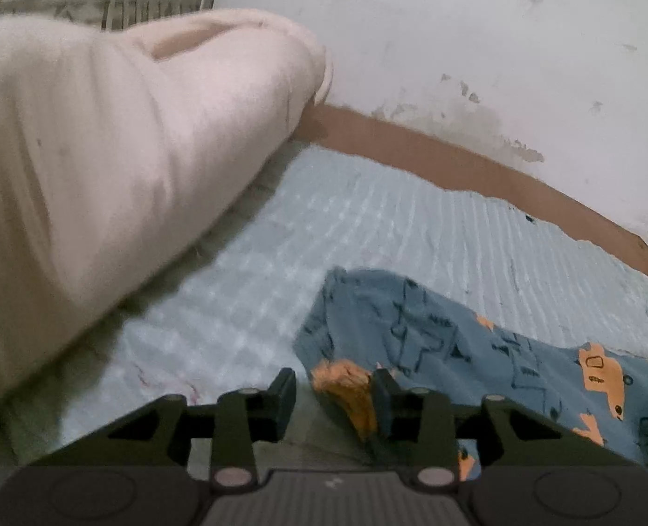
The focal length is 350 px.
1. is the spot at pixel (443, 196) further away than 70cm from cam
No.
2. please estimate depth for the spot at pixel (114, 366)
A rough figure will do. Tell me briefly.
Close to 17cm.
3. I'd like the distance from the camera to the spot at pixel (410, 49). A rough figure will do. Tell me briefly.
About 108cm.
